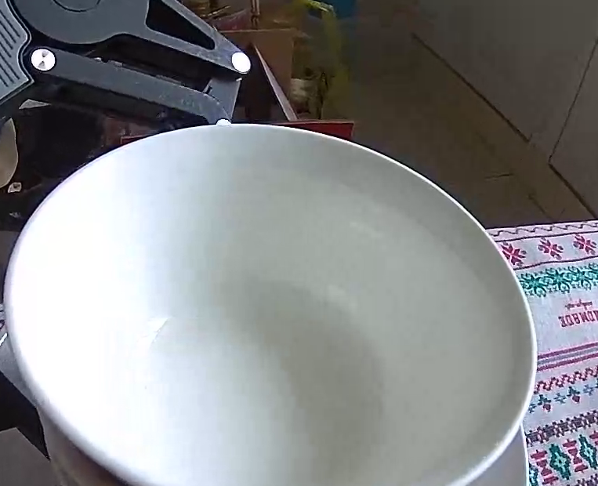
**Question:** Measure the surface at <425, 41> to the surface at <33, 357>, straight line.
**Answer:** I get 1.69 m.

**Question:** The surface at <84, 480> is how far from the camera?
**Answer:** Depth: 0.09 m.

**Question:** The surface at <464, 69> and the surface at <516, 19>: which is further from the camera?
**Answer:** My answer is the surface at <464, 69>.

**Question:** Measure how far the surface at <464, 69> and the surface at <516, 19> are from each other.
**Answer:** Around 0.26 m, point to point.

**Question:** From the camera's point of view, how much farther is the surface at <485, 212> than the surface at <565, 371>?
**Answer:** Approximately 1.00 m.

**Question:** What's the depth of the surface at <33, 357> in this frame?
**Answer:** Looks like 0.09 m.

**Question:** distance from camera to the surface at <425, 41>?
**Answer:** The surface at <425, 41> sits about 1.61 m away.

**Question:** how far between the surface at <485, 212> and the surface at <565, 371>
**Answer:** About 1.05 m apart.

